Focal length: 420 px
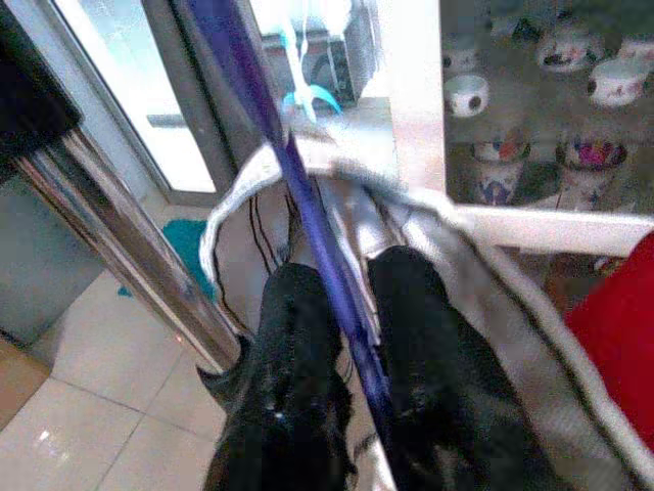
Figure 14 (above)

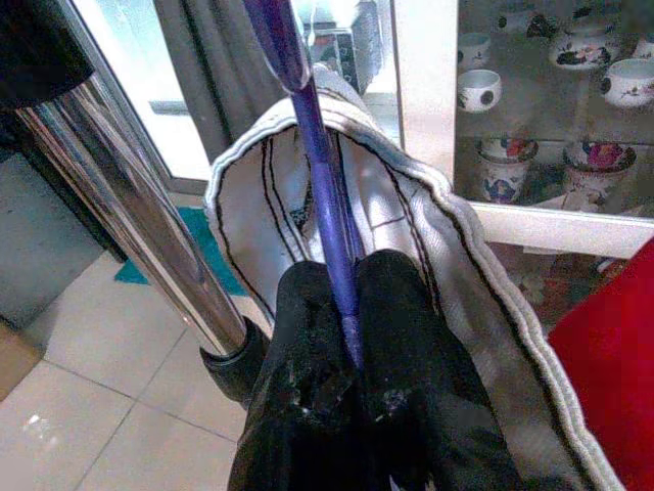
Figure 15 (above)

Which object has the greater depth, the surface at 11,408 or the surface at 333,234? the surface at 11,408
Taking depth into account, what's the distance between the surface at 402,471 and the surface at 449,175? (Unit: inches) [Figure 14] about 20.3 inches
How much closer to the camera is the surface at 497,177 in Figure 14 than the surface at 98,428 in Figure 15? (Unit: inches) 15.6 inches
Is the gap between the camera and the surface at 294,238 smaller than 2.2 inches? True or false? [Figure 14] false
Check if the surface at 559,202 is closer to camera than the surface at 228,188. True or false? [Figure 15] false
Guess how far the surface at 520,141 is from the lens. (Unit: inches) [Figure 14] about 20.1 inches
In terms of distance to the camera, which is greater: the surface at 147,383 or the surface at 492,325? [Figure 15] the surface at 147,383
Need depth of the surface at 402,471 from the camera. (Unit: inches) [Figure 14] about 2.4 inches
